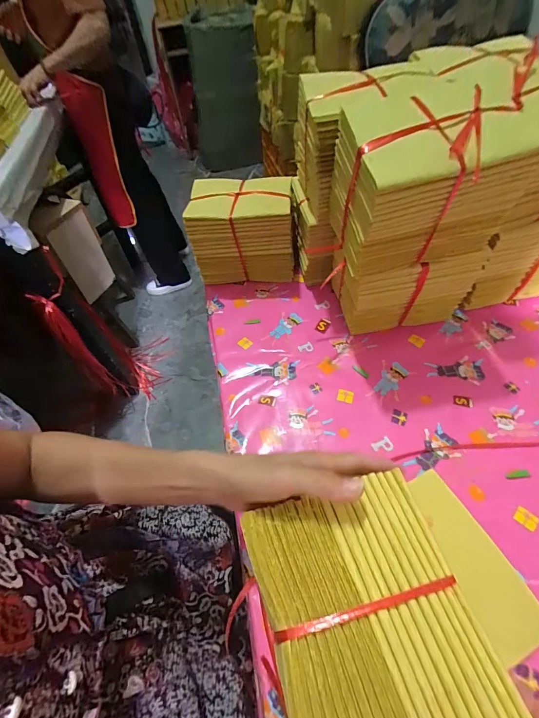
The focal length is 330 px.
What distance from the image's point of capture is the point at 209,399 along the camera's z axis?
1340 mm

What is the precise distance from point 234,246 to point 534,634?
0.567 metres

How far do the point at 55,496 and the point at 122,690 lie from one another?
0.639 ft

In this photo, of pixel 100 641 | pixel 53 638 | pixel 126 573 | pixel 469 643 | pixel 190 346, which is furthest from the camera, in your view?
pixel 190 346

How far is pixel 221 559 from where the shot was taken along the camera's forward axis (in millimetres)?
487

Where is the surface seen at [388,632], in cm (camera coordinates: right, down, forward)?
(7.6, 17.4, 21.0)

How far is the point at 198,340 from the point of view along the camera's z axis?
1.456 meters

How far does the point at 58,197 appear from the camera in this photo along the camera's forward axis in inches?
43.07

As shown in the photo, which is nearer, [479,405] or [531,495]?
[531,495]

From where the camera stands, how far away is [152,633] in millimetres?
367

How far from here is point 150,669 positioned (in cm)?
34.3

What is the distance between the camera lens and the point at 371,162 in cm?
30.8

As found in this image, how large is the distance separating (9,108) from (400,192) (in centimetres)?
134.6

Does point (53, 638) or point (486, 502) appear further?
point (486, 502)

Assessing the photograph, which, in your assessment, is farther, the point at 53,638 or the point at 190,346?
the point at 190,346

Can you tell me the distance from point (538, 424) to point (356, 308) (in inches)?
10.35

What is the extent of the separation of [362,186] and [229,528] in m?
0.497

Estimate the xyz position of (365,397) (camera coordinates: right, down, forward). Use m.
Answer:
(0.131, 0.053, 0.448)

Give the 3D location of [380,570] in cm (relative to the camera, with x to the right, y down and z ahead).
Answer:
(7.8, 14.8, 23.1)

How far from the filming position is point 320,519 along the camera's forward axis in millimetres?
253

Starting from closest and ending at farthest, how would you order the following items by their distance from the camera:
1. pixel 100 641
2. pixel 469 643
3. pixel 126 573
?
1. pixel 469 643
2. pixel 100 641
3. pixel 126 573

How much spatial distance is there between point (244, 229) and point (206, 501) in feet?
1.274

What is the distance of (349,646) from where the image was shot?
0.208 meters
